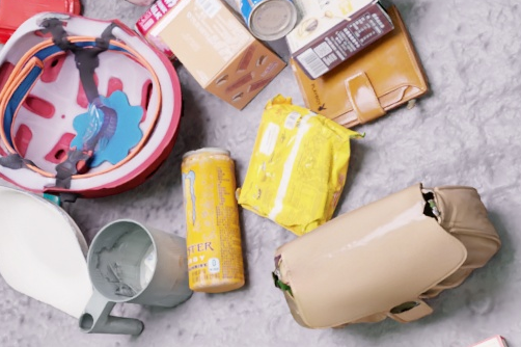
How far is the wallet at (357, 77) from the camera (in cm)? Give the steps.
Endpoints: (303, 98), (415, 48)
Physical size ≈ 13.0 cm
Size in pixels = √((415 - 303)² + (98 - 48)²) = 123 px
Focal length ≈ 950 px
Depth = focal length × physical size / size in pixels = 950 × 13.0 / 123 = 100.4 cm
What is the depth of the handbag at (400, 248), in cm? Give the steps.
Endpoints: (287, 307), (492, 223)
Physical size ≈ 20.3 cm
Size in pixels = √((492 - 287)² + (307 - 223)²) = 222 px
Depth = focal length × physical size / size in pixels = 950 × 20.3 / 222 = 86.9 cm
